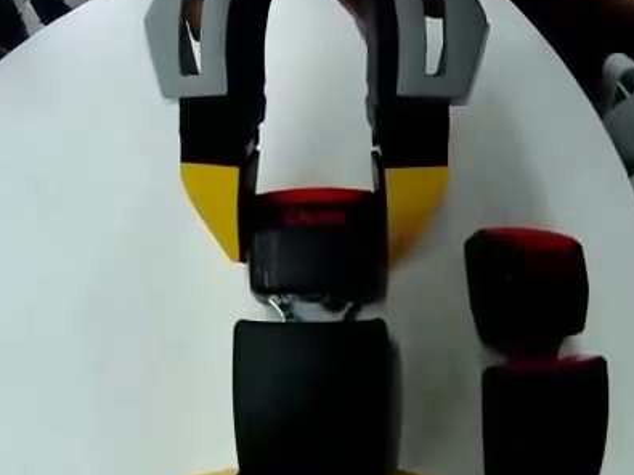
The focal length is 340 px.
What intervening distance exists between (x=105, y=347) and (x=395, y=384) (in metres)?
0.136

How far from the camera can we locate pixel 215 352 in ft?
0.435

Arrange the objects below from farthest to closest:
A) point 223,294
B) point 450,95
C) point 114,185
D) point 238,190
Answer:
1. point 114,185
2. point 223,294
3. point 238,190
4. point 450,95

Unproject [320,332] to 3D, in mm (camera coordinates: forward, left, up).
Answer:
(102, -1, -29)

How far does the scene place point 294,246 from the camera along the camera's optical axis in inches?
4.85

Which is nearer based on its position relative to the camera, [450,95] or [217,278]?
[450,95]

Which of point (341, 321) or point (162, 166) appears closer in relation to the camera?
point (341, 321)

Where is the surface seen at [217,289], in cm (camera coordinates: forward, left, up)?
(14.5, 4.4, -2.2)

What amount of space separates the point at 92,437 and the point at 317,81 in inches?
9.24

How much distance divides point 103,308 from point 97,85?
0.689ft

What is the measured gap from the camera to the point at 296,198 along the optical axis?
129mm

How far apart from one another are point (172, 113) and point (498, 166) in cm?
19.6

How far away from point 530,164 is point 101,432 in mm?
268

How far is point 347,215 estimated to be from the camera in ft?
0.410

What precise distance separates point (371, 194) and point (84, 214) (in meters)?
0.164

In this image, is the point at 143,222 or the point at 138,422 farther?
the point at 143,222

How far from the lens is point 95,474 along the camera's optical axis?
108mm

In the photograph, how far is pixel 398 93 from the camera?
0.303 ft

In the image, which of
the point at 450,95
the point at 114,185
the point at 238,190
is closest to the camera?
the point at 450,95

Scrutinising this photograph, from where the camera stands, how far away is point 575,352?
0.404 feet

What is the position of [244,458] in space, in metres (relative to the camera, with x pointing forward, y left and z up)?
(0.089, 0.023, -0.068)

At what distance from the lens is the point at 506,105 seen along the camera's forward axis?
19.0 cm

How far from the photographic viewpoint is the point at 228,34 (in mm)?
83
